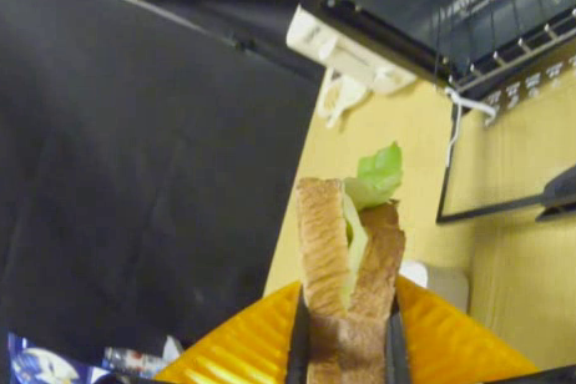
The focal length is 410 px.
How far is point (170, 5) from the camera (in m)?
0.954
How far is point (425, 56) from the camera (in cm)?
32.4
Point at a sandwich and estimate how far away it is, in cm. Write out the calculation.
Position in the image: (360, 262)
Edge pixels: (303, 284), (396, 280)
Size in pixels = √((396 - 303)² + (284 - 280)²) = 93 px
Real size ≈ 2.9 cm
Distance from the camera = focal length × real size / size in pixels = 410 × 2.9 / 93 = 12.8 cm
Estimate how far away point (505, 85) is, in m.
0.365
